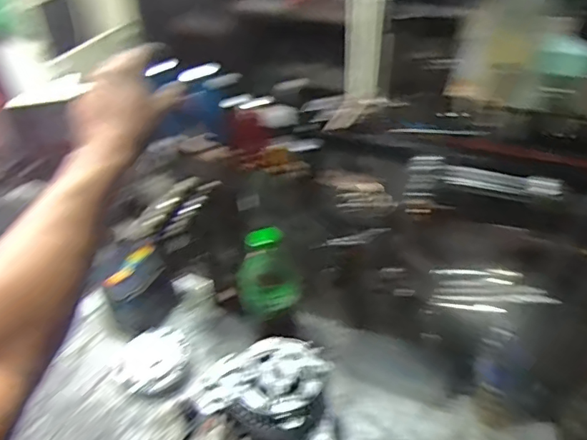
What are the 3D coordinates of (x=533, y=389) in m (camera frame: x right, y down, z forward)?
(0.347, 0.246, 0.737)

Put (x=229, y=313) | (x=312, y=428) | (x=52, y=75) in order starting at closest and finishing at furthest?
(x=312, y=428) → (x=229, y=313) → (x=52, y=75)

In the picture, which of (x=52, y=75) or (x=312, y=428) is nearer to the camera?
(x=312, y=428)

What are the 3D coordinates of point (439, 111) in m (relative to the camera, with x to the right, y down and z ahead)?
(0.167, -0.124, 0.584)

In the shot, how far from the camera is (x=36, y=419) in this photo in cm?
76.7

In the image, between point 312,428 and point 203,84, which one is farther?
point 312,428

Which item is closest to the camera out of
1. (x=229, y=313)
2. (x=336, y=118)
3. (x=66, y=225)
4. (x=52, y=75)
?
(x=66, y=225)

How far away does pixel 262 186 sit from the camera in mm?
739

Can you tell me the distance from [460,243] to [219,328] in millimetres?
454

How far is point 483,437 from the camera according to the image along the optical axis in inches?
29.69

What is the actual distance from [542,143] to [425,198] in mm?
149

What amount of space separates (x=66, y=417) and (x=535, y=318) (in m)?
0.695

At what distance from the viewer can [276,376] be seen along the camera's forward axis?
0.676m

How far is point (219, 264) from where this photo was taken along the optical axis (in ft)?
2.902

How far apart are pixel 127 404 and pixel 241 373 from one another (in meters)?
0.219

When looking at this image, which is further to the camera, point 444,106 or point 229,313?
point 229,313

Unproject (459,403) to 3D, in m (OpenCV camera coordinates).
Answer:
(0.251, 0.278, 0.770)

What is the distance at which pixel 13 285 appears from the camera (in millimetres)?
431

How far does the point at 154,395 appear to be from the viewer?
2.588 feet

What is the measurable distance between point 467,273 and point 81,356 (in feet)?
2.076

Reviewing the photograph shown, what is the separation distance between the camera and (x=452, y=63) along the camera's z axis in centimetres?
55.9

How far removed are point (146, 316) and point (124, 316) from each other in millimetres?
42

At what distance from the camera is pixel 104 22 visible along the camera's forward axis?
4.233 ft
